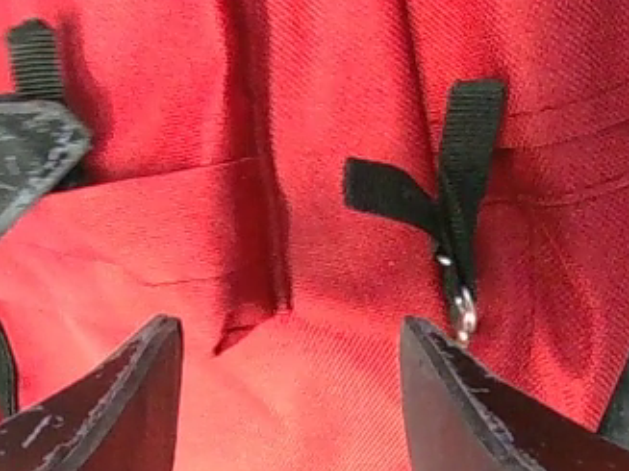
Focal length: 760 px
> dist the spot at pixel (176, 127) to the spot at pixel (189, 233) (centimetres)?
About 2.5 centimetres, straight-line.
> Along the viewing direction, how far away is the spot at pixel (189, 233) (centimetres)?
I'd say 17.6 centimetres.
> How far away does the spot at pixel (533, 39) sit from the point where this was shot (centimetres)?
I'd say 16.1 centimetres.
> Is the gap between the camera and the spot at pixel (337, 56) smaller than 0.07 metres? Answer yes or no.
no
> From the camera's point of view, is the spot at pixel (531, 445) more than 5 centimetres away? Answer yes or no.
yes
